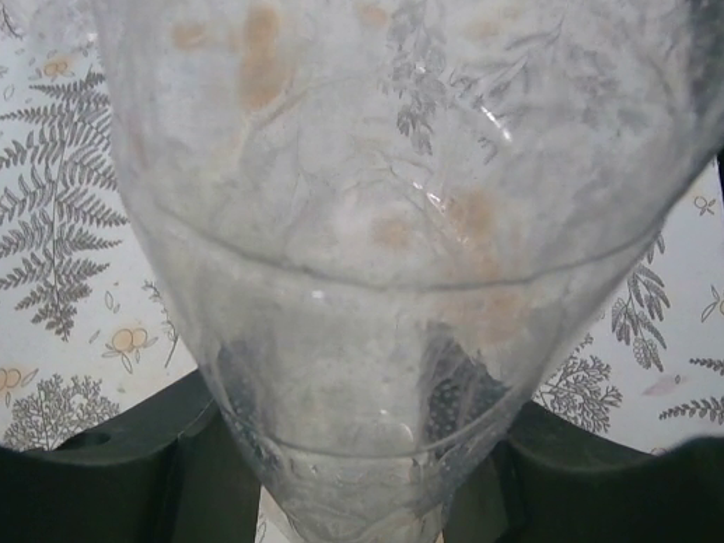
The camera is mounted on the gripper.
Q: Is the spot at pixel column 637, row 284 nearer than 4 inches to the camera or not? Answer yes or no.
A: No
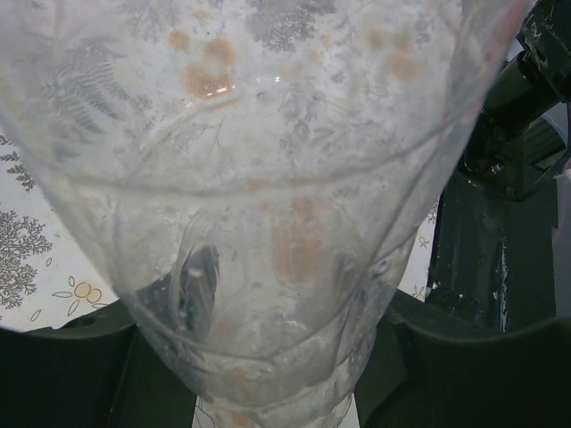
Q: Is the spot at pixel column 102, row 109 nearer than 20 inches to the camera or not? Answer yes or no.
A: Yes
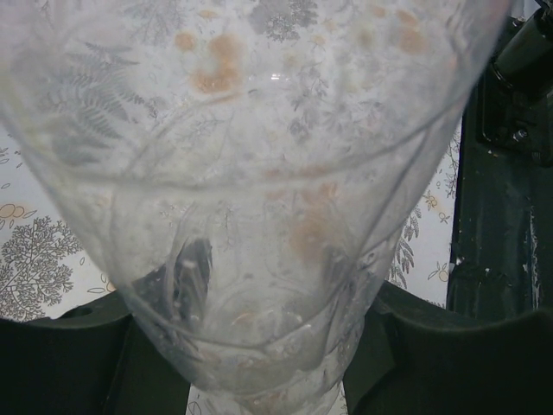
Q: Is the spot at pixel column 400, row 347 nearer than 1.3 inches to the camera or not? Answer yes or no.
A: No
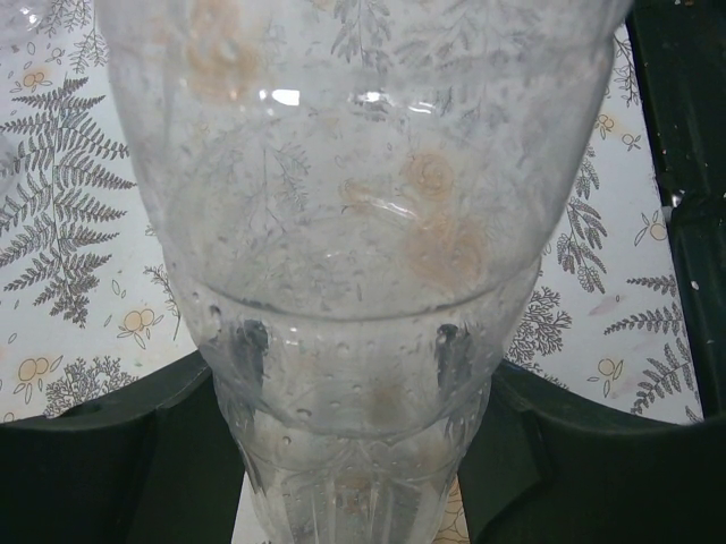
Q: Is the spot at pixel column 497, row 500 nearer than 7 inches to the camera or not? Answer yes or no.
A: Yes
